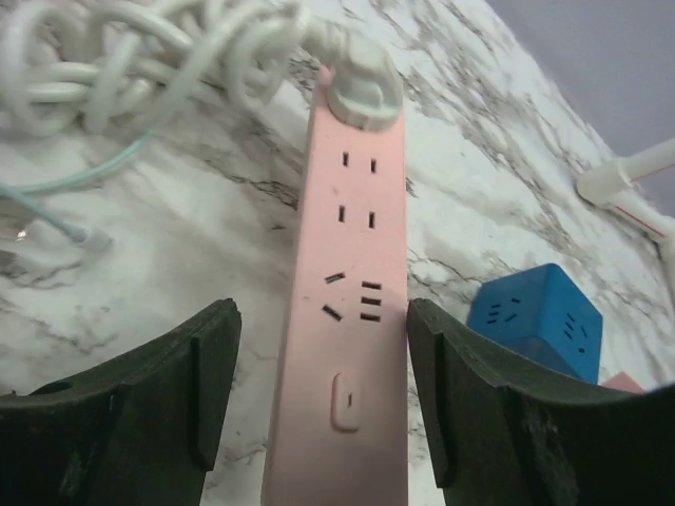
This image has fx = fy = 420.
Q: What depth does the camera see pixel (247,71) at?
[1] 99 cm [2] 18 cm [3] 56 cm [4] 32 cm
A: [2]
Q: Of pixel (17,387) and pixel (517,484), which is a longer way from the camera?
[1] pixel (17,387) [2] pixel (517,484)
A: [1]
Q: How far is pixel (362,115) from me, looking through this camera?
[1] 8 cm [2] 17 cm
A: [2]
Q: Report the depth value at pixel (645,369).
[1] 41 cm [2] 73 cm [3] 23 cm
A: [1]
